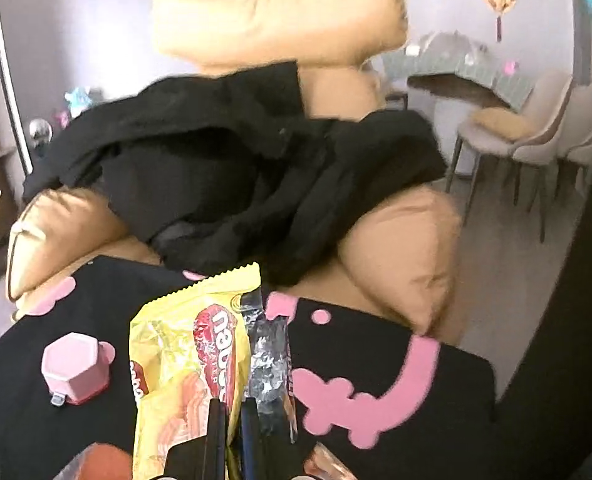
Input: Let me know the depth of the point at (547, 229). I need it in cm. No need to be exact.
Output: 201 cm
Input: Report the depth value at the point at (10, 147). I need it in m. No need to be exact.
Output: 1.42 m
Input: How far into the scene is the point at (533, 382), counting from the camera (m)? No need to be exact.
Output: 0.62 m
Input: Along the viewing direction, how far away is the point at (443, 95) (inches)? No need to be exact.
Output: 86 in
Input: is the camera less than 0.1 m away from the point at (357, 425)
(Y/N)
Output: N
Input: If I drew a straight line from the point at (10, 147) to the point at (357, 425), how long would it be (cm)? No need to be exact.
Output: 186 cm
